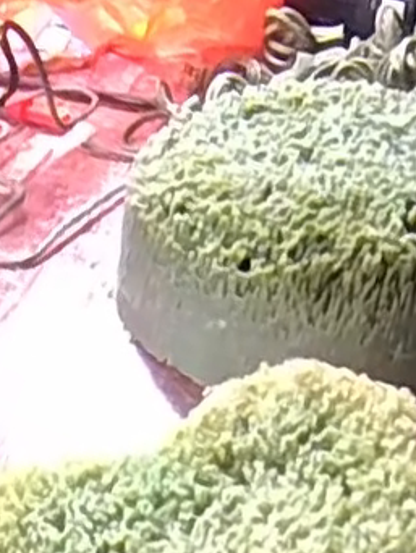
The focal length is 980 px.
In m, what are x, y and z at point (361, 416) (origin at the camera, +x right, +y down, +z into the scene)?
(0.029, 0.027, 0.192)

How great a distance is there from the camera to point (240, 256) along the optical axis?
0.795 ft

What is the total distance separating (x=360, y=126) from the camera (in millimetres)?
278

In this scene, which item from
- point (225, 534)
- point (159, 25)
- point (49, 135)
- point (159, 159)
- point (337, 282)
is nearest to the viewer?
point (225, 534)

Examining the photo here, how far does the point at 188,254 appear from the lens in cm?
24.9

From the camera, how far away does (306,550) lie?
0.548 feet

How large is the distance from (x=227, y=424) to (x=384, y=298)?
0.222ft

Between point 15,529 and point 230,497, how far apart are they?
1.52 inches

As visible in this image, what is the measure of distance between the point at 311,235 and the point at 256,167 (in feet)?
0.112

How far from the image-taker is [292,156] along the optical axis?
0.874ft

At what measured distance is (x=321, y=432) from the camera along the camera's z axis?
0.622 ft

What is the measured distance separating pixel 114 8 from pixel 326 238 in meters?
0.167

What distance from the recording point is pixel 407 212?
0.247m

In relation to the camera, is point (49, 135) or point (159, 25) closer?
point (49, 135)

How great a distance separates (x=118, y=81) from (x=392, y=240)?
0.217 meters

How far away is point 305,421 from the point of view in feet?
0.626

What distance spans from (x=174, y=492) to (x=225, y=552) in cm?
1.5

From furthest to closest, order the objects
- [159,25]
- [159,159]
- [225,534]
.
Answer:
[159,25]
[159,159]
[225,534]

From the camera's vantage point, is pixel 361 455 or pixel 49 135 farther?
pixel 49 135

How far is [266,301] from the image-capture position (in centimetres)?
24.1

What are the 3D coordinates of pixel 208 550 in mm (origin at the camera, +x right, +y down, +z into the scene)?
(0, 46, 167)

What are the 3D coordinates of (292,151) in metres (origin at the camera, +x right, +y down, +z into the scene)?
(0.023, -0.034, 0.269)
